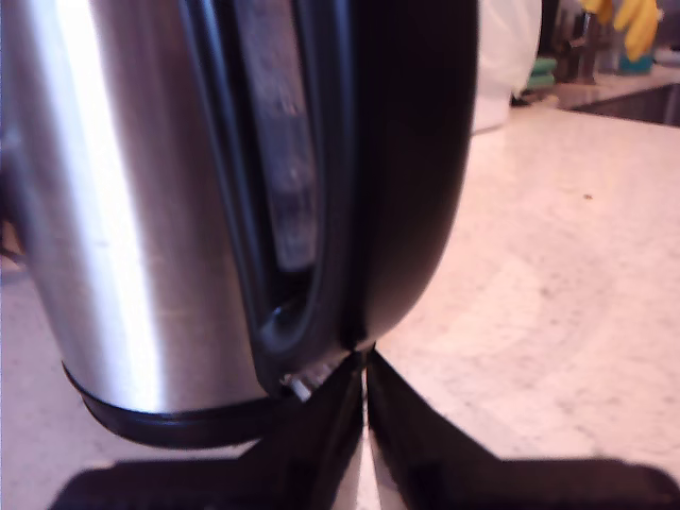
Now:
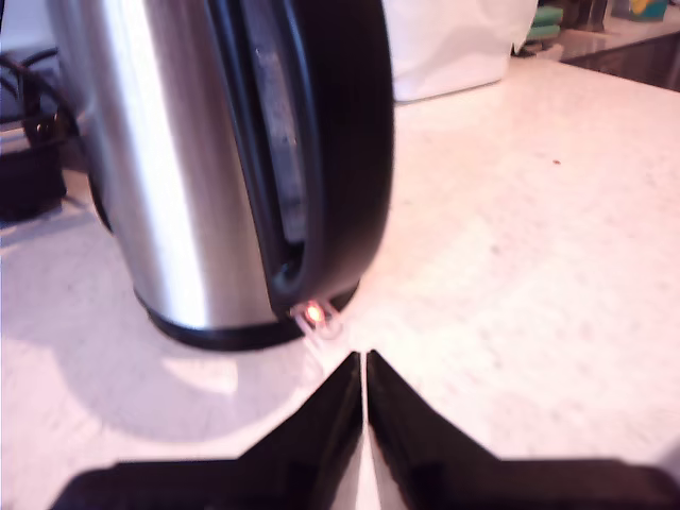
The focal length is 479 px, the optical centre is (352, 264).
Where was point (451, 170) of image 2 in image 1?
[468, 208]
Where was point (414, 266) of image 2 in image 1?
[446, 316]
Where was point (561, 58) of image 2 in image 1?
[559, 107]
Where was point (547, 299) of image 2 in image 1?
[636, 353]
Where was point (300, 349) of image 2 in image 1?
hidden
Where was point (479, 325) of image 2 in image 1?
[554, 393]
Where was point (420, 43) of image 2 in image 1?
hidden
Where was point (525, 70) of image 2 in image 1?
[525, 117]
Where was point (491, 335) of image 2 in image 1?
[574, 406]
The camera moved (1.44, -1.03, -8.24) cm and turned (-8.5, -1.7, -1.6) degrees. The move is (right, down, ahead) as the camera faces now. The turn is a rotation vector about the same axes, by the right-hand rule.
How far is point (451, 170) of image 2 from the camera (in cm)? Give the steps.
Match in image 1: (468, 208)
Lens distortion: small
With the camera's turn undone = (468, 208) rotated by (8.5, 1.7, 1.6) degrees = (489, 137)
Disparity in x = 489 - 451 = 38 px
Pixels from centre = 489 - 352 = 137 px
Depth = (focal length × move right - pixels from centre × move ahead) / disparity = (479 × 1.44 - 137 × (-8.24)) / 38 = (689.76 - (-1128.88)) / 38 = 1818.64 / 38 = 47.9 cm
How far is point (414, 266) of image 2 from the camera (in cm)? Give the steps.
Match in image 1: (446, 316)
Lens distortion: small
With the camera's turn undone = (446, 316) rotated by (8.5, 1.7, 1.6) degrees = (460, 248)
Disparity in x = 460 - 414 = 46 px
Pixels from centre = 460 - 352 = 108 px
Depth = (focal length × move right - pixels from centre × move ahead) / disparity = (479 × 1.44 - 108 × (-8.24)) / 46 = (689.76 - (-889.92)) / 46 = 1579.68 / 46 = 34.3 cm
